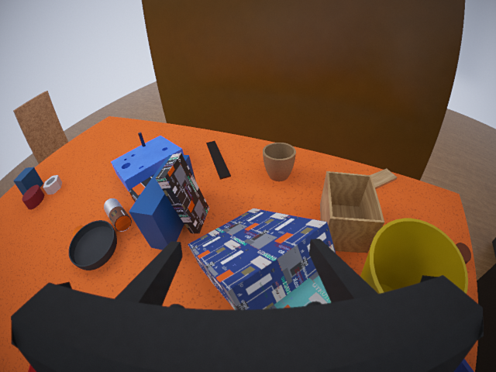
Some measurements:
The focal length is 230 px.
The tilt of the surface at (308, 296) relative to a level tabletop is 0 deg.
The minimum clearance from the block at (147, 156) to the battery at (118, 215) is 2.7 centimeters.
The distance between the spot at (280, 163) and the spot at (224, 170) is 9.8 centimeters.
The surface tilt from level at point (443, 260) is 81 deg.
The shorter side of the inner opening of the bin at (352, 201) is 5.2 centimeters.
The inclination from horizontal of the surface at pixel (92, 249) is 0 deg.
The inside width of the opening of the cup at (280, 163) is 4.1 centimeters.
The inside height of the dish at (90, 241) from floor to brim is 1.0 centimeters.
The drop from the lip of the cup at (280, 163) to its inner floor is 4.1 centimeters.
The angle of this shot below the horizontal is 41 deg.
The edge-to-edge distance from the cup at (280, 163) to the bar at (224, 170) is 5.4 centimeters.
